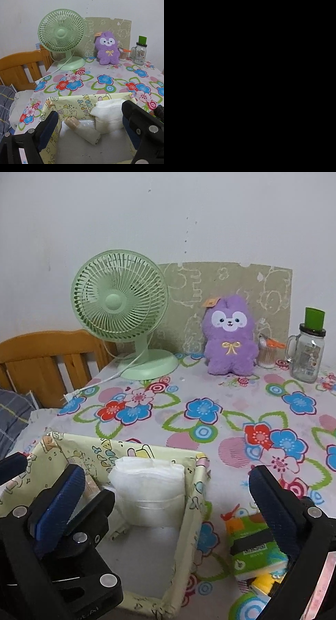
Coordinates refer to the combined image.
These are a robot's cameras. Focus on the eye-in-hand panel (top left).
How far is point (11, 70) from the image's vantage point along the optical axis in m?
0.675

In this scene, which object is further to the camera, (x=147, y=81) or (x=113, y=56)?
(x=113, y=56)

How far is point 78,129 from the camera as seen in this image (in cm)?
20.1

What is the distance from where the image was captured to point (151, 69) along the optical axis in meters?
0.468

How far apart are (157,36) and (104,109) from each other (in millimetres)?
769

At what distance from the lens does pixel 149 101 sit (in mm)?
275

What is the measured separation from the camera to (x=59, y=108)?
0.215 m

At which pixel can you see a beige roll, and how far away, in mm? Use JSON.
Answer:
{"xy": [82, 129], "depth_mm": 198}

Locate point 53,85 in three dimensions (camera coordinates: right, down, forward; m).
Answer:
(-0.131, 0.016, 0.410)

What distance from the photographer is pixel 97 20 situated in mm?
504

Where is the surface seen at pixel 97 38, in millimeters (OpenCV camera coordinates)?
(91, -266, 525)

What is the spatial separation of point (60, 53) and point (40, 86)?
0.320m

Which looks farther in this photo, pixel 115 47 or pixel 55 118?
pixel 115 47

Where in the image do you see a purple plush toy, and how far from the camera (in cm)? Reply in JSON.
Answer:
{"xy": [107, 49], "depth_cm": 49.7}

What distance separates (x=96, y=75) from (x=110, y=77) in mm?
69

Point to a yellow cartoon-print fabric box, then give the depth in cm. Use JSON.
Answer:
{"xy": [88, 102], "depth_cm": 20.2}

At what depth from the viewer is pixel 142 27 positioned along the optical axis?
0.488m

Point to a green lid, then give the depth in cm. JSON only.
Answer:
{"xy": [142, 40], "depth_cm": 42.9}

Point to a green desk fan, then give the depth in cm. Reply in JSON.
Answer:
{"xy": [64, 38], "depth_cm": 37.5}

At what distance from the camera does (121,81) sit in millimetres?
387

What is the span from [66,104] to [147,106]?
270 millimetres

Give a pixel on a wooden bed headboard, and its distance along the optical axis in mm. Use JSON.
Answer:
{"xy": [17, 67], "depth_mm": 666}

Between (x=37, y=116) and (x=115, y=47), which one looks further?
(x=115, y=47)
